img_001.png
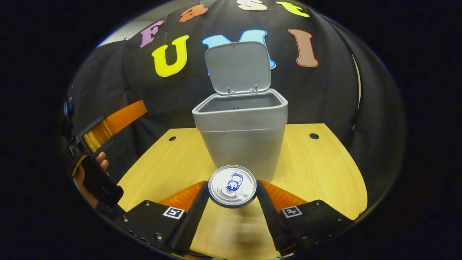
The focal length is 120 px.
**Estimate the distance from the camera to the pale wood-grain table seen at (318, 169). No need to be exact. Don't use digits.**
Three hundred nine millimetres.

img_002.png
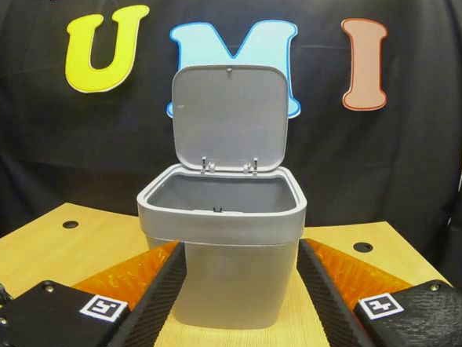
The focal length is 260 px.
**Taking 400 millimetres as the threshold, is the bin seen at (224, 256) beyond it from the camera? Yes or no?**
No.

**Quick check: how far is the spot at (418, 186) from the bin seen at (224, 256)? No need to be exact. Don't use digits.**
Seven hundred forty millimetres.

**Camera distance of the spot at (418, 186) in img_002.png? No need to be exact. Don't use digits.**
Six hundred fifty-six millimetres.

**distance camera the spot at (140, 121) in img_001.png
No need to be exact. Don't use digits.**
Six hundred eighty-six millimetres.

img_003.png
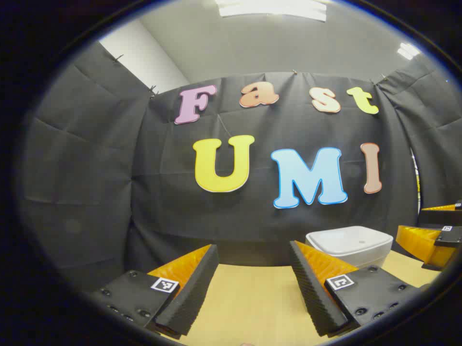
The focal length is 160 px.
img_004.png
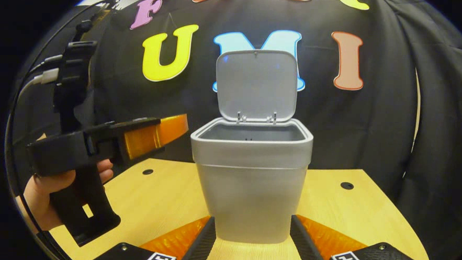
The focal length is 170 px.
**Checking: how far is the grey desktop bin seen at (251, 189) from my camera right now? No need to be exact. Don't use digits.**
Two hundred thirty-five millimetres.

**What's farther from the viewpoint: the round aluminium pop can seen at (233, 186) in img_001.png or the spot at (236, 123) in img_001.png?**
The spot at (236, 123) in img_001.png.

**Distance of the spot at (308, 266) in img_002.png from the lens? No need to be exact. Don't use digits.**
One hundred twenty-nine millimetres.

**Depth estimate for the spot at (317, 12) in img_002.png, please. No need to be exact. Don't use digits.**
Five hundred nine millimetres.

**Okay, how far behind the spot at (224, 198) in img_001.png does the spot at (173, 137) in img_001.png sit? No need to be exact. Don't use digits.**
Five hundred sixty-eight millimetres.

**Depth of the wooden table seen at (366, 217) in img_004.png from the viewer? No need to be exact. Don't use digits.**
Two hundred eighty-one millimetres.

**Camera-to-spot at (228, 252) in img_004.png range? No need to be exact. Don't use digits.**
Two hundred fifty-seven millimetres.

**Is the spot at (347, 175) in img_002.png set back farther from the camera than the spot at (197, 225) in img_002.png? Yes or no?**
Yes.

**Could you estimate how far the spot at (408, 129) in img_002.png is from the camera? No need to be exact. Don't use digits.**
Six hundred five millimetres.

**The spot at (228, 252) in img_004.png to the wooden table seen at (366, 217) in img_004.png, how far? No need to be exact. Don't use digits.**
Three hundred eighty-eight millimetres.

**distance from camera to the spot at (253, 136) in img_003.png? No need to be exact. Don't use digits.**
Eight hundred forty-eight millimetres.

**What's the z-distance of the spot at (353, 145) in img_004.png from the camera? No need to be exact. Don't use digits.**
Five hundred eighty-five millimetres.

